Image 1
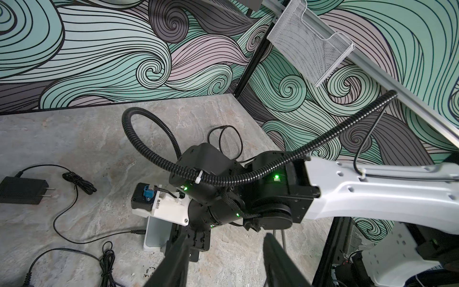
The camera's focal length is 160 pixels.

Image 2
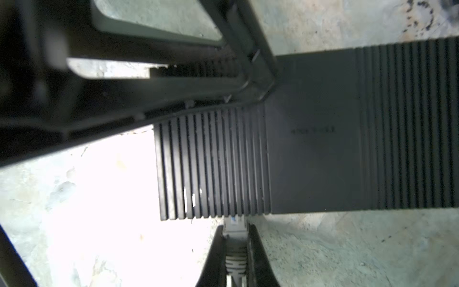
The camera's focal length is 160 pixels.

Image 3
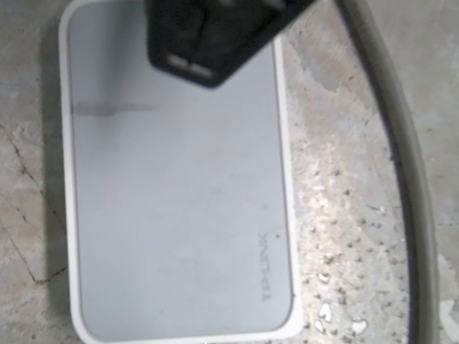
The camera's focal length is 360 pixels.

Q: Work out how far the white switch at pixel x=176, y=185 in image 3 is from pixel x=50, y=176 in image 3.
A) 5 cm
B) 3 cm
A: A)
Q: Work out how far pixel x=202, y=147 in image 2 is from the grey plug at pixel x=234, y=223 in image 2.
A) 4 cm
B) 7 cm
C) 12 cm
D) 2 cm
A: A)
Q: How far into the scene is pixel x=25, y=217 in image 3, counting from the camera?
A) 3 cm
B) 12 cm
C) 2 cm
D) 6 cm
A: B)
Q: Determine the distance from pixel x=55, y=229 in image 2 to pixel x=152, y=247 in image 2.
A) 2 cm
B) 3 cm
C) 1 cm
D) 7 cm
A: D)
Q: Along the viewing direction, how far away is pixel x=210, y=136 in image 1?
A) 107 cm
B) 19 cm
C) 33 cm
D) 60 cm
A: D)
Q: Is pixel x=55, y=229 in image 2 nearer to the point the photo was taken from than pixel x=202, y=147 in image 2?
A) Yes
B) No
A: B)
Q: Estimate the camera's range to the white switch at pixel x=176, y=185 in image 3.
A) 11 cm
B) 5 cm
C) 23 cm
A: A)
